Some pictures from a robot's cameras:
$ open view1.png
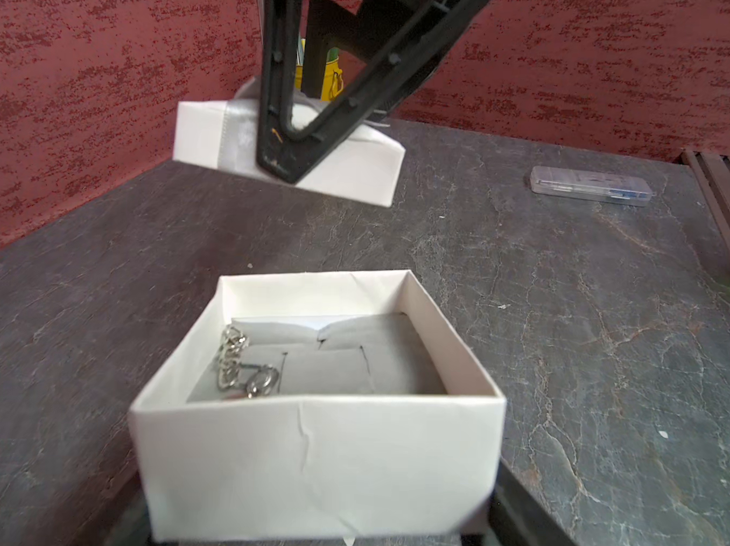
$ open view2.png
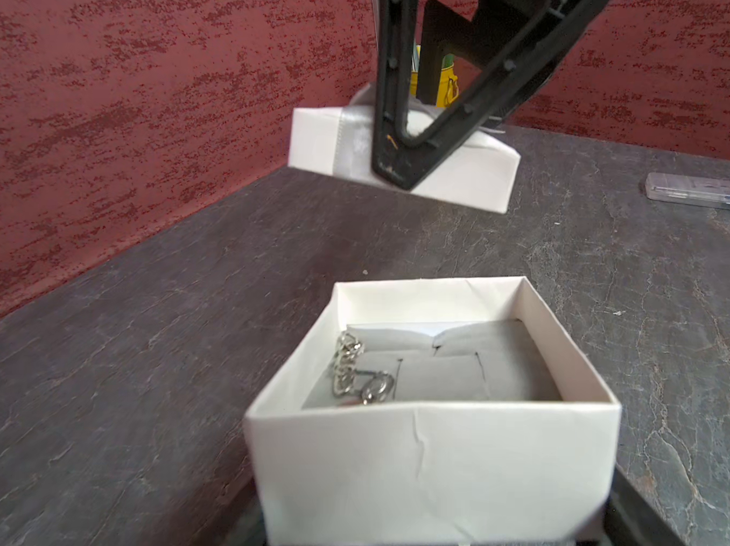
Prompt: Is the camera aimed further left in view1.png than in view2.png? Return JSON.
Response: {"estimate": "no"}

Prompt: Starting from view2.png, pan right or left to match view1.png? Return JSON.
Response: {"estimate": "right"}

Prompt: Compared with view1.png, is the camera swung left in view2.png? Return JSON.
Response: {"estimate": "yes"}

